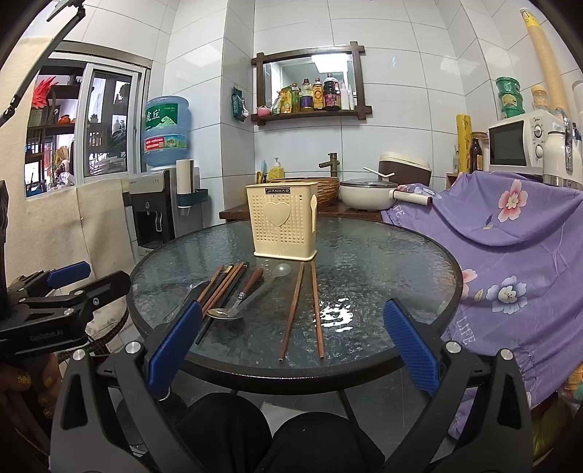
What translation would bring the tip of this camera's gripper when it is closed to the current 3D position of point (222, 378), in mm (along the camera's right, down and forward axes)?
(-71, 108, 55)

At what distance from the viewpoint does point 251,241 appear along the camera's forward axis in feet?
2.003

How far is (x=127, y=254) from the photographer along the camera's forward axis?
103.5 centimetres

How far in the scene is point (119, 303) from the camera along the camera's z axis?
1.523 feet

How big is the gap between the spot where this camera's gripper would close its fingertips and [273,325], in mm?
156

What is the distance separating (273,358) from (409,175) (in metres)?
1.107

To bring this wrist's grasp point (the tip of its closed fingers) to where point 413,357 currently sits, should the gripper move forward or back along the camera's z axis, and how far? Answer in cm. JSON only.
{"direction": "back", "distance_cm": 5.6}

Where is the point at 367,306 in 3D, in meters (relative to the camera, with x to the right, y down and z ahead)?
(0.106, 0.101, 0.291)

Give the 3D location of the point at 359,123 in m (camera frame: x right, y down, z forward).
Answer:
(0.426, -0.693, 1.235)

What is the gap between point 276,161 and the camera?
1.441m

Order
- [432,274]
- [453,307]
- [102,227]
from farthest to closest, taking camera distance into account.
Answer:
[102,227] > [432,274] > [453,307]

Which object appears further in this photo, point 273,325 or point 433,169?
point 433,169

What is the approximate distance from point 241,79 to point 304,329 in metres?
1.500

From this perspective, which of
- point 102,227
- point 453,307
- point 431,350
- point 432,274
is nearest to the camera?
point 431,350

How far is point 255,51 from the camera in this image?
1243 millimetres

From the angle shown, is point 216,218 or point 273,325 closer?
point 273,325

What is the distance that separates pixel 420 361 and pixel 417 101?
1.546 m

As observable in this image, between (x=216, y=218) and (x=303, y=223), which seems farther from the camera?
(x=216, y=218)

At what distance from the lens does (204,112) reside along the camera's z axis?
106.8cm

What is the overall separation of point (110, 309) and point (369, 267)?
645 mm

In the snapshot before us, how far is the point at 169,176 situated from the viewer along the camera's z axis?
941mm

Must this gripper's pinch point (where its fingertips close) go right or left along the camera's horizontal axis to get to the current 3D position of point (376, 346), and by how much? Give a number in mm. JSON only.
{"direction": "right", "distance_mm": 93}

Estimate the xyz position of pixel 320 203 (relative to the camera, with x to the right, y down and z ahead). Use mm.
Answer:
(139, -152, 1068)

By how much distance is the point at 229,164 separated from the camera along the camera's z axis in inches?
47.03

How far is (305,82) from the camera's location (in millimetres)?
1178

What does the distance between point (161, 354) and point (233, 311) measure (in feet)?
0.740

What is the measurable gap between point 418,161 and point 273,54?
3.906ft
